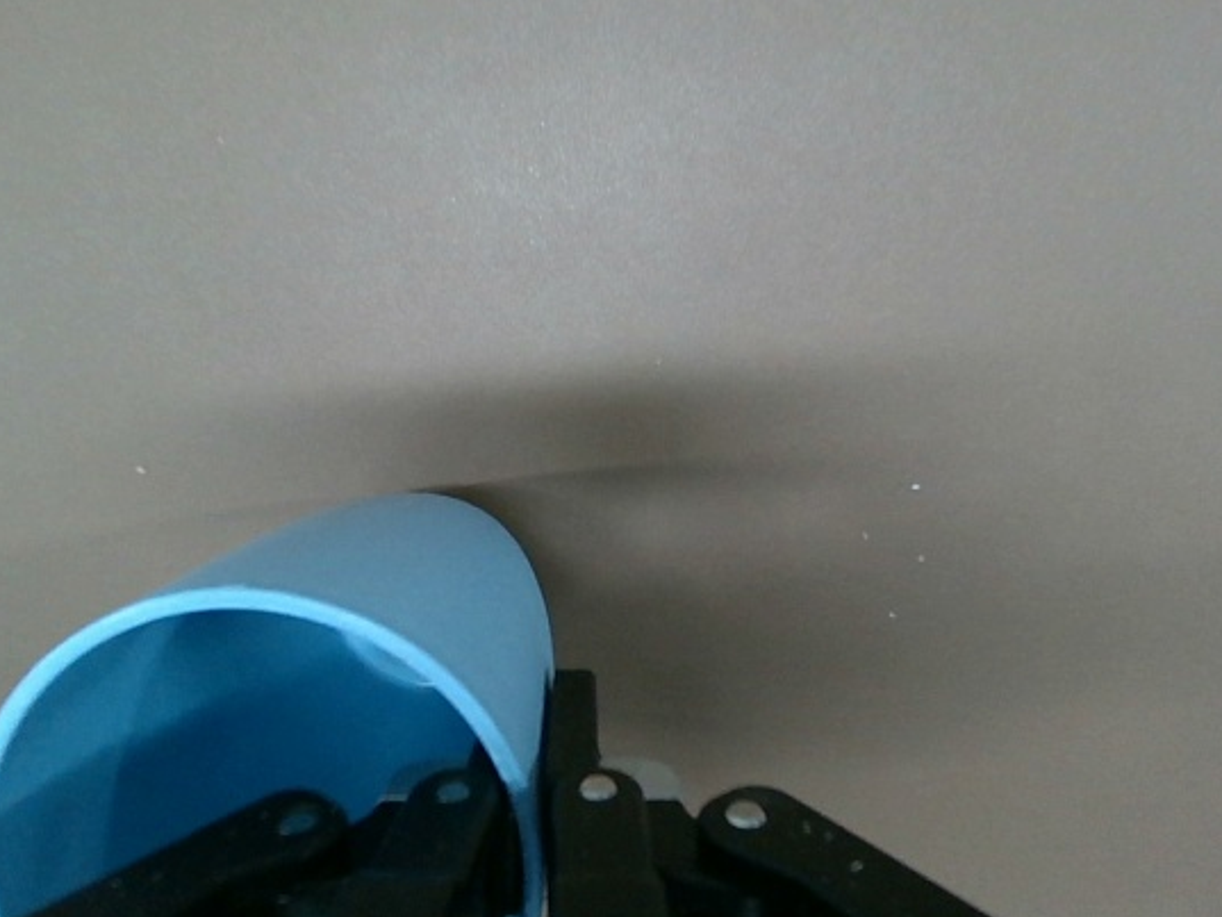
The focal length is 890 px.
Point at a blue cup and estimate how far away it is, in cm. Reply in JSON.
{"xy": [342, 658], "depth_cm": 20.5}
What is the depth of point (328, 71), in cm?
19.7
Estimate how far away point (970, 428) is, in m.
0.208
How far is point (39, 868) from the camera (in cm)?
12.9
